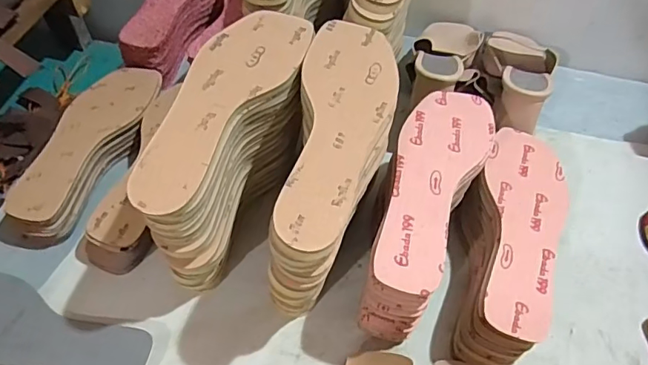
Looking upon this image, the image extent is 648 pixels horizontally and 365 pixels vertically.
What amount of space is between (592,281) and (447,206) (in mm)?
241

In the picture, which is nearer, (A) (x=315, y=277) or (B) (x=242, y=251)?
(A) (x=315, y=277)

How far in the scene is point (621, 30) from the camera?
27.03 inches

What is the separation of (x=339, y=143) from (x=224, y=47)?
0.484ft

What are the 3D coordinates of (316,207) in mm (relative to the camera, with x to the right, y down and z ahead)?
(-5, 18, 354)

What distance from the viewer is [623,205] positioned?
59.8cm

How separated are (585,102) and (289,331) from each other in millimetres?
523

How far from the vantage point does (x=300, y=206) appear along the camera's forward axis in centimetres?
35.3

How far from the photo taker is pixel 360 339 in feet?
1.671

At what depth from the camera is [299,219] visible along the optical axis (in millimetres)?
348

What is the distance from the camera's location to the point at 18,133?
2.626ft

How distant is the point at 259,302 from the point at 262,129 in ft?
0.619

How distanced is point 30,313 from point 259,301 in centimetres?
23.3

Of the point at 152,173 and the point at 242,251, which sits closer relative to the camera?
the point at 152,173

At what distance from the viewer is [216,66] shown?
1.408 feet

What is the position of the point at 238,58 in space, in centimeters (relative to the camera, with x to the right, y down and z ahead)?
(-7.6, -11.0, 43.7)

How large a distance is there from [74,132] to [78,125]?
0.44 inches

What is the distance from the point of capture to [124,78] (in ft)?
2.083

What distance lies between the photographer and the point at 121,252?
514 mm

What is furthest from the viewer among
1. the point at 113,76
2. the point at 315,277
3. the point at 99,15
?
the point at 99,15

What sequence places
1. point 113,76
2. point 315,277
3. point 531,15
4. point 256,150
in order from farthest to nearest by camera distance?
point 531,15, point 113,76, point 256,150, point 315,277

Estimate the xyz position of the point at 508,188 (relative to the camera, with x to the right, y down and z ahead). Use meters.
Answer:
(0.192, 0.007, 0.510)

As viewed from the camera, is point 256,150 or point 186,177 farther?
point 256,150
